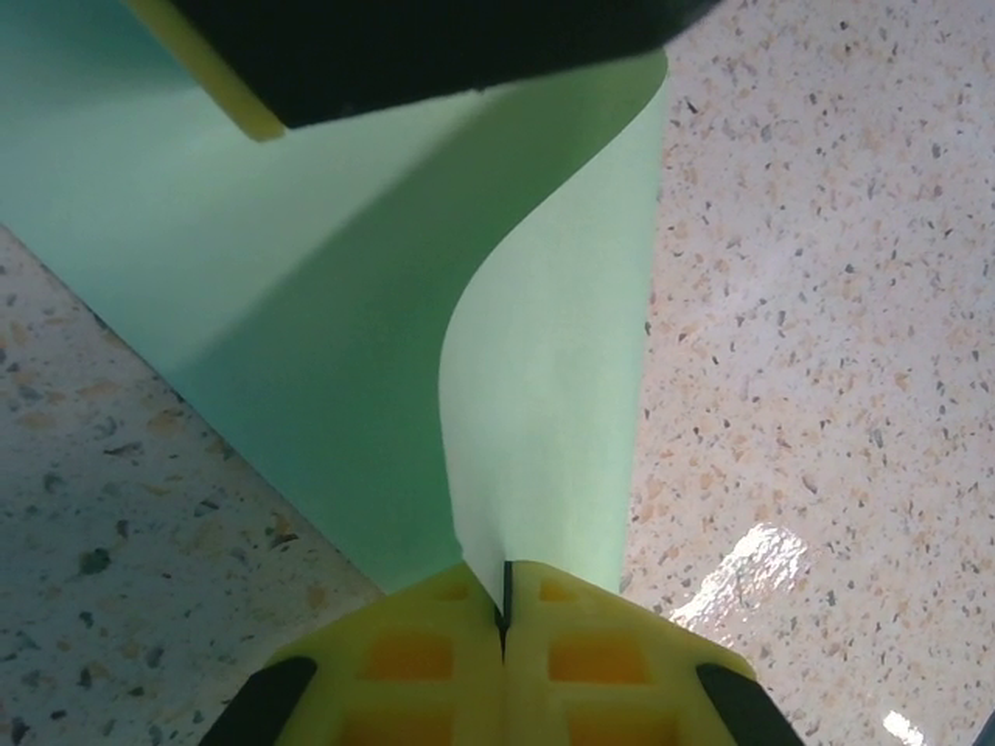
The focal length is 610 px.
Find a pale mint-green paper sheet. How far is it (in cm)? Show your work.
Position in the image: (288, 275)
Endpoints: (61, 277), (641, 331)
Size in the image = sqrt((641 - 61)**2 + (331 - 277)**2) = 583 px
Physical size ~ 9.5 cm
Distance from the camera = focal length * physical size / size in the image = 610 * 9.5 / 583 = 9.9 cm
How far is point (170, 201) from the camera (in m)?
0.084
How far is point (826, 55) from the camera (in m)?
0.139
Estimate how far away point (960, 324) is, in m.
0.165
